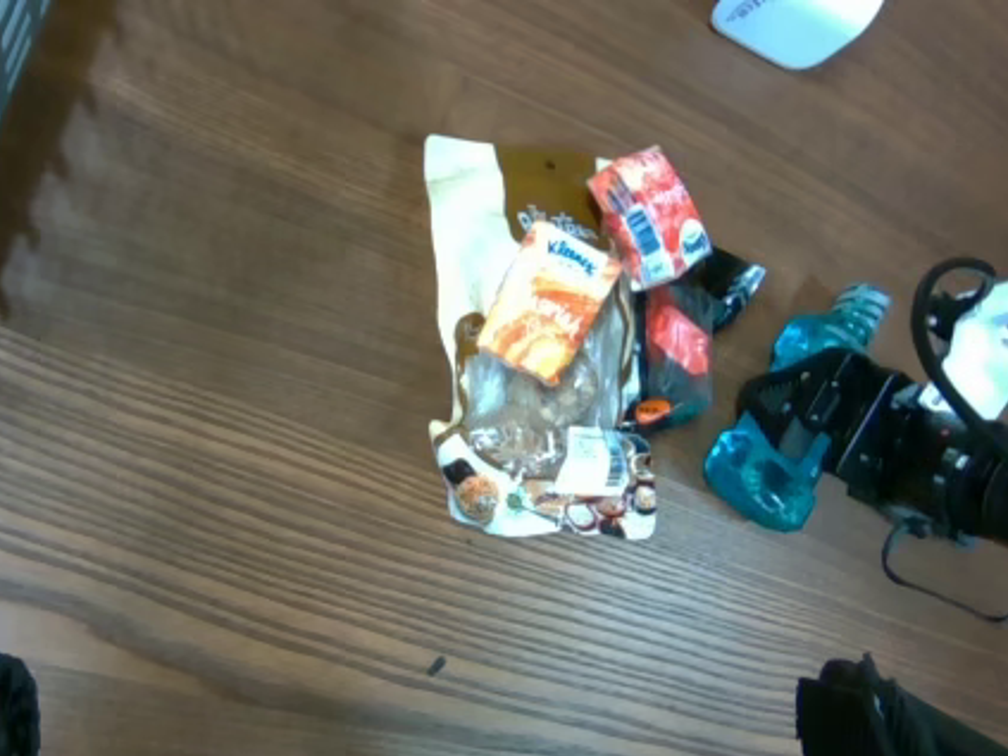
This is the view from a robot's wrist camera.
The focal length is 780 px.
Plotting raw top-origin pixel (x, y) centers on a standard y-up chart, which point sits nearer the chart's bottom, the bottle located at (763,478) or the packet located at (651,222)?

The packet

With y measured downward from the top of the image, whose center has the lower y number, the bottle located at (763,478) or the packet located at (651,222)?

The packet

